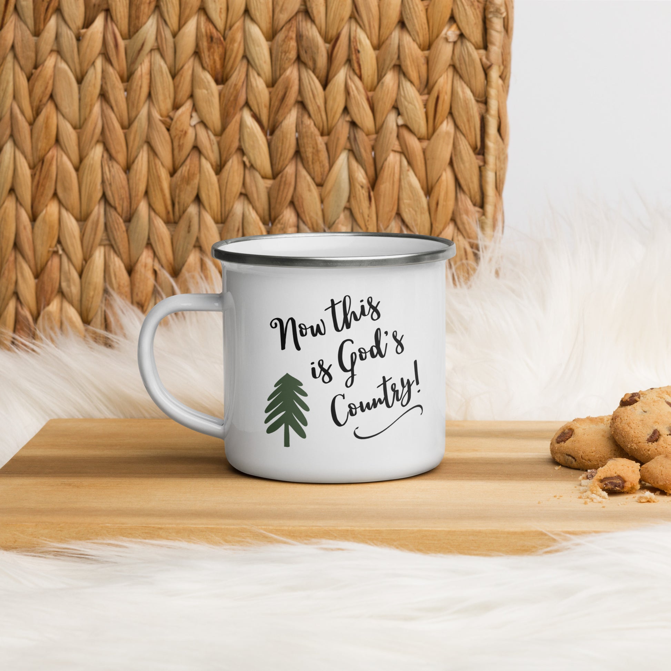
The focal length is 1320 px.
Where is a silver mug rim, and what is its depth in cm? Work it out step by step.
Location: (336, 261)
Opposite edges: (213, 253), (455, 251)
Size in the image = √((455 - 213)² + (253 - 251)²) = 242 px
Physical size ≈ 8.5 cm
Distance from the camera = focal length × physical size / size in the image = 1320 × 8.5 / 242 = 46.4 cm
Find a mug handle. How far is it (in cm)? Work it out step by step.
Location: (151, 363)
Opposite edges: (182, 294), (194, 430)
Size in the image = √((194 - 182)² + (430 - 294)²) = 137 px
Physical size ≈ 5.1 cm
Distance from the camera = focal length × physical size / size in the image = 1320 × 5.1 / 137 = 49.1 cm
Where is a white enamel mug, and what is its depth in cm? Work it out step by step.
Location: (322, 356)
Opposite edges: (140, 372), (443, 343)
Size in the image = √((443 - 140)² + (372 - 343)²) = 304 px
Physical size ≈ 11.0 cm
Distance from the camera = focal length × physical size / size in the image = 1320 × 11.0 / 304 = 47.8 cm
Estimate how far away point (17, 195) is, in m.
0.673
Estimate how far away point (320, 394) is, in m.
0.470
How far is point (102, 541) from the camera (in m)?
0.446
